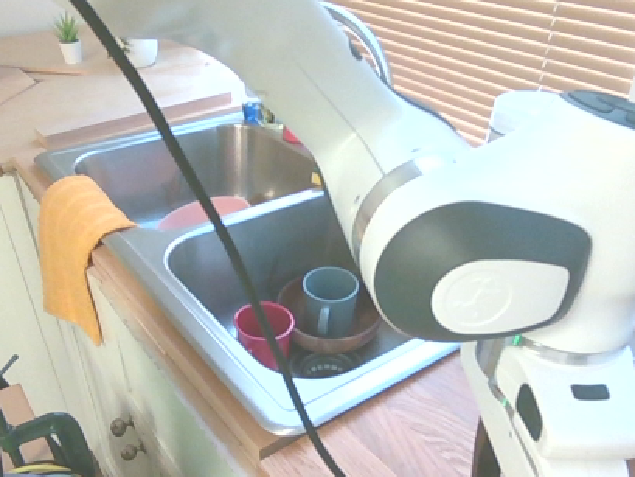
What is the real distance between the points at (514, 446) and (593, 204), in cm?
18.1
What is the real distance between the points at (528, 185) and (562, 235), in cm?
2.9
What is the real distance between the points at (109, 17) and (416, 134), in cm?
18.8
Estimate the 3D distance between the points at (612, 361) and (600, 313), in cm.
3.9
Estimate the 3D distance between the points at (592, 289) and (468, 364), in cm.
19.3
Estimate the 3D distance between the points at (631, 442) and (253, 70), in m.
0.290
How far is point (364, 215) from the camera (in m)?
0.334
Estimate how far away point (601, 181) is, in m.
0.296
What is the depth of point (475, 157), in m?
0.312
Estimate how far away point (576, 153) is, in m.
0.296
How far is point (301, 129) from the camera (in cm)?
37.6
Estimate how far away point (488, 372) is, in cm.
39.7
